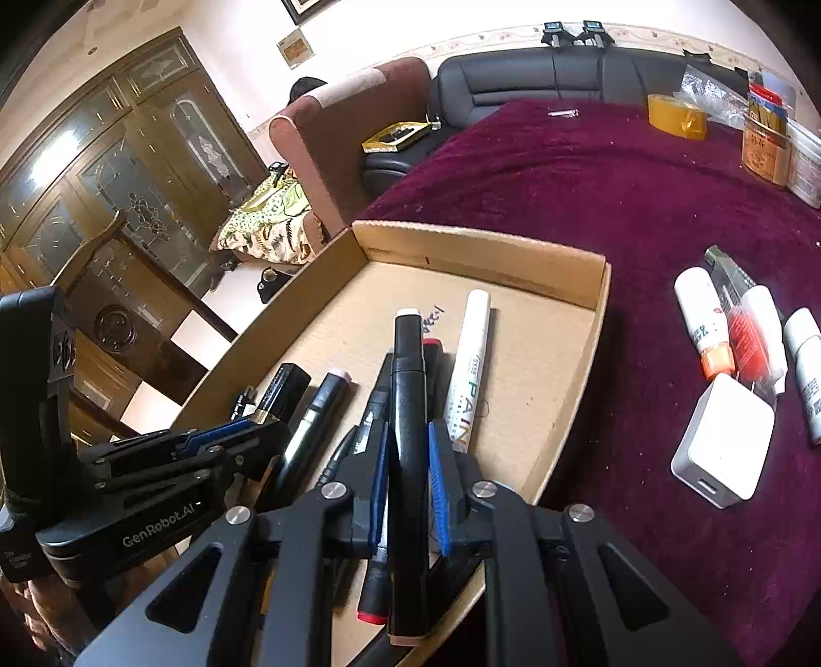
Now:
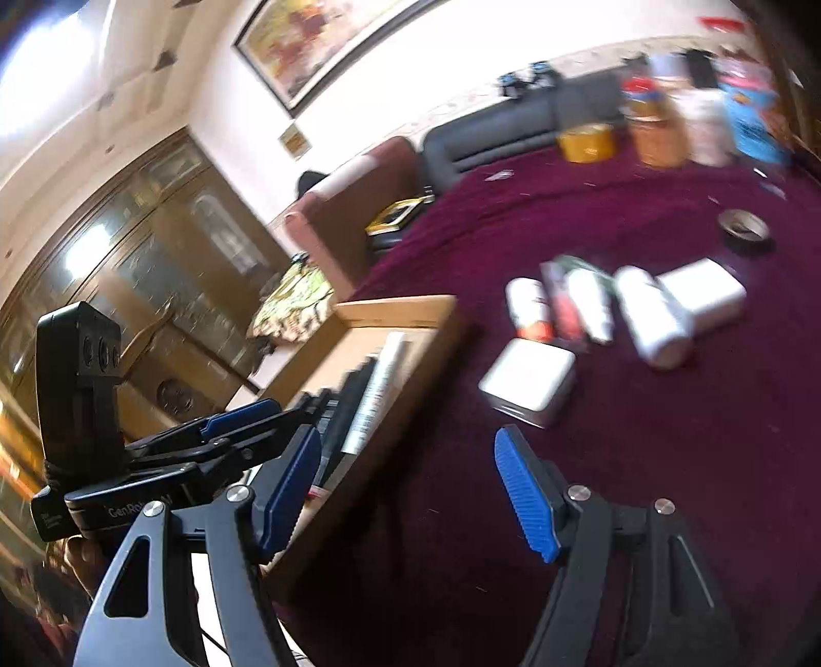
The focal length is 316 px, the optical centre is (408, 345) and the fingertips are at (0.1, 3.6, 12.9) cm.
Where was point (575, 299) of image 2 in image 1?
[757, 325]
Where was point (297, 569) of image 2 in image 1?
out of view
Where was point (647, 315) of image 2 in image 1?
out of view
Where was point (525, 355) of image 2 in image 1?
[730, 402]
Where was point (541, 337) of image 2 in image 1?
[730, 370]
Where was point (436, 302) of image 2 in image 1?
[580, 262]
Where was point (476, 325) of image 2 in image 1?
[618, 316]
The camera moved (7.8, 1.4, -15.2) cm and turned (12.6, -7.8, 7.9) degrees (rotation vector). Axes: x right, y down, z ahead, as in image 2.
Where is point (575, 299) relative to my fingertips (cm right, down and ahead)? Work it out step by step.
In image 1: (757, 325)
Lens distortion: too large to triangulate
Depth by eye ≈ 22.0 cm
Right of the camera ≈ 13.0 cm
Down from the camera ≈ -3.5 cm
Offset = (right, down, depth) - fingertips = (13.0, -3.5, 22.0) - (0.1, 3.6, 12.9) = (12.9, -7.1, 9.1) cm
Between the fingers? no
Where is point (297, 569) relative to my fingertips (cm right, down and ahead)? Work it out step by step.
In image 1: out of view, so can't triangulate
Depth by eye ≈ 17.5 cm
Right of the camera ≈ -8.0 cm
Down from the camera ≈ 16.1 cm
Offset = (right, down, depth) - fingertips = (-8.0, 16.1, 17.5) - (0.1, 3.6, 12.9) = (-8.1, 12.5, 4.6) cm
Between the fingers? no
